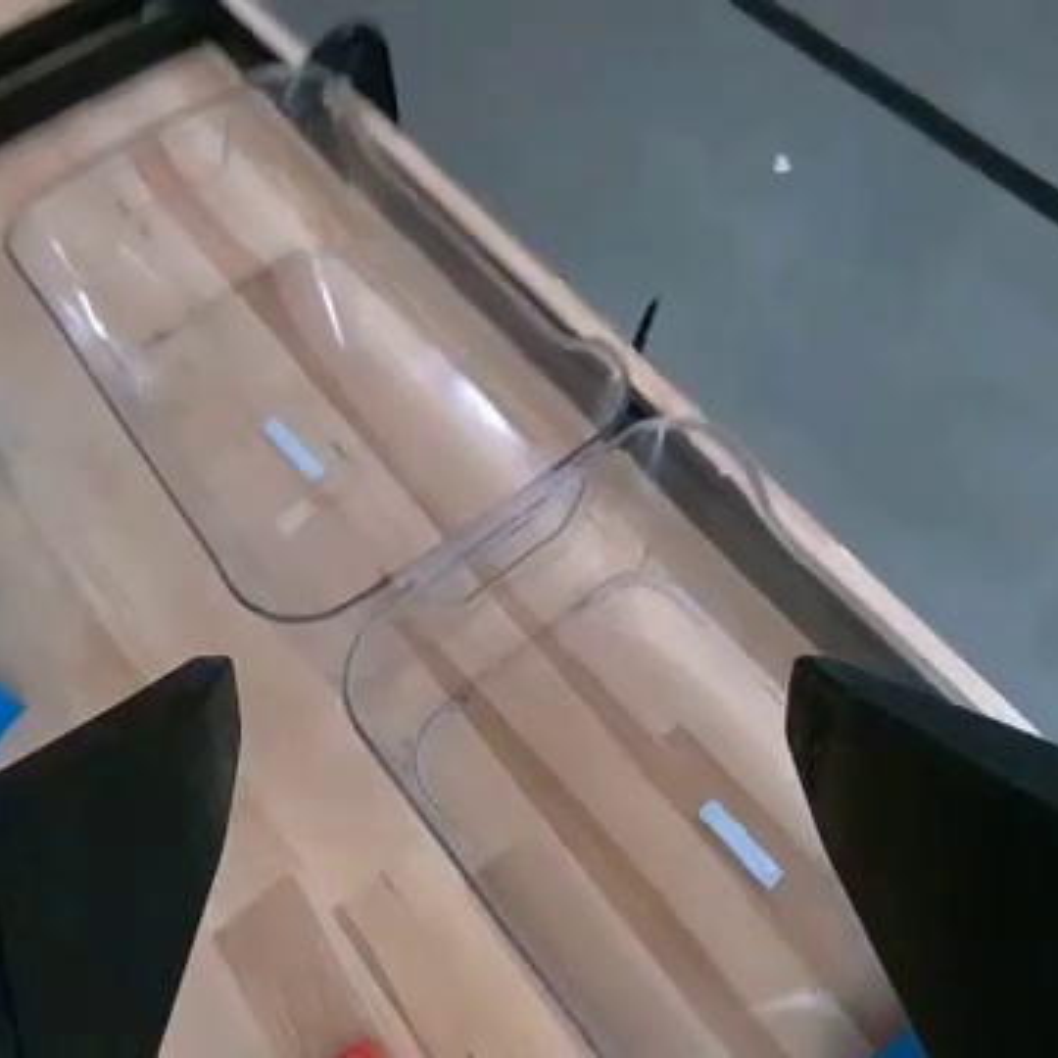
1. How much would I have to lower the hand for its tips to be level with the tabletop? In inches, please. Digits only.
11.8
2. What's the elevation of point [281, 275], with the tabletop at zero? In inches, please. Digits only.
0.0
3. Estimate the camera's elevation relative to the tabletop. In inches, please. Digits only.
16.0
